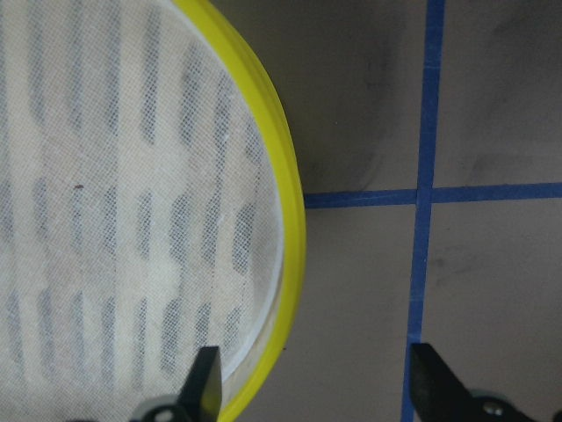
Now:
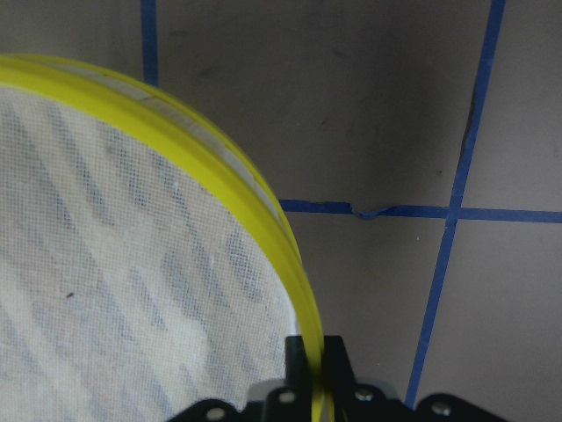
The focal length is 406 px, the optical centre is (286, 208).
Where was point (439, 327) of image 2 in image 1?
out of view
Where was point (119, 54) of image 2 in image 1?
[400, 16]
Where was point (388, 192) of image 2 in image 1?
out of view
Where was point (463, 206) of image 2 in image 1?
out of view
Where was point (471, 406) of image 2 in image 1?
on the gripper
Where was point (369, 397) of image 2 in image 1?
on the gripper
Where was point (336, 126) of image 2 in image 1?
out of view
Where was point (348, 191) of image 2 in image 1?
out of view
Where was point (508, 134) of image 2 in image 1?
out of view
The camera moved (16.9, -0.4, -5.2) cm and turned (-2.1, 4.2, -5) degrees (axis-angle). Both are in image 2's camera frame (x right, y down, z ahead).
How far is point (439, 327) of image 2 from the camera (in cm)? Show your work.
In image 1: out of view, so can't triangulate
Depth by eye ≈ 37.0 cm
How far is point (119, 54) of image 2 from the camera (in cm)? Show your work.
In image 1: (400, 16)
Lens distortion: small
Corrected for the turn = (400, 16) rotated by (2.1, -4.2, 5) degrees = (387, 11)
Parallax in x = 387 − 119 = 268 px
Pixels from centre = 387 − 286 = 101 px
Depth = (focal length × move right − pixels from centre × move ahead) / parallax = (406 × 16.9 − 101 × (-5.2)) / 268 = (6861.4 − (-525.2)) / 268 = 7386.6 / 268 = 27.6 cm
